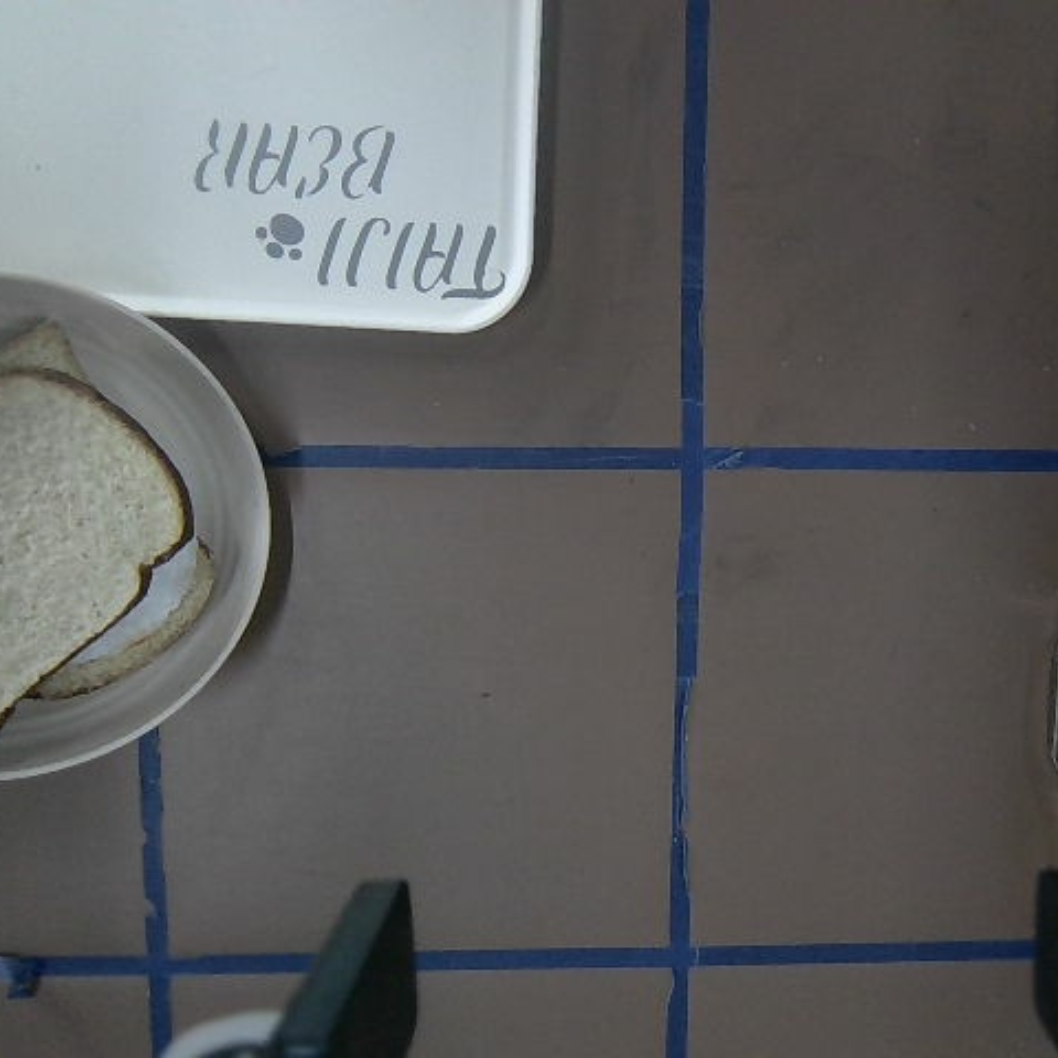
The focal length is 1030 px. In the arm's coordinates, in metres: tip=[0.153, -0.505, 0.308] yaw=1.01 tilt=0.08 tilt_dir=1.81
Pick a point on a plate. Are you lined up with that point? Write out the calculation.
Plate: pixel (139, 364)
Spot straight below the gripper: (632, 620)
Gap right in the image ≈ -0.211 m
Gap up in the image ≈ 0.120 m
Image right, in the arm's axes = (cos(yaw), sin(yaw)) = (cos(1.01), sin(1.01)) = (0.532, 0.847)
Image up, in the arm's axes = (-sin(yaw), cos(yaw)) = (-0.847, 0.532)
Move = gap right × image right + gap up × image up = -0.211 × (0.532, 0.847) + 0.120 × (-0.847, 0.532) = (-0.214, -0.115) m
New position = tip + move = (0.153, -0.505) + (-0.214, -0.115) = (-0.061, -0.620) m
Distance to move = √((-0.214)² + (-0.115)²) = 0.243 m
Lined up (within 0.02 m)? 0.243 ≥ 0.02, so no
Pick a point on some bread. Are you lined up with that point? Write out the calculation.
Bread: pixel (56, 497)
Spot straight below the gripper: (632, 620)
Gap right in the image ≈ -0.247 m
Gap up in the image ≈ 0.064 m
Image right, in the arm's axes = (cos(yaw), sin(yaw)) = (cos(1.01), sin(1.01)) = (0.532, 0.847)
Image up, in the arm's axes = (-sin(yaw), cos(yaw)) = (-0.847, 0.532)
Move = gap right × image right + gap up × image up = -0.247 × (0.532, 0.847) + 0.064 × (-0.847, 0.532) = (-0.186, -0.175) m
New position = tip + move = (0.153, -0.505) + (-0.186, -0.175) = (-0.033, -0.680) m
Distance to move = √((-0.186)² + (-0.175)²) = 0.255 m
Lined up (within 0.02 m)? 0.255 ≥ 0.02, so no
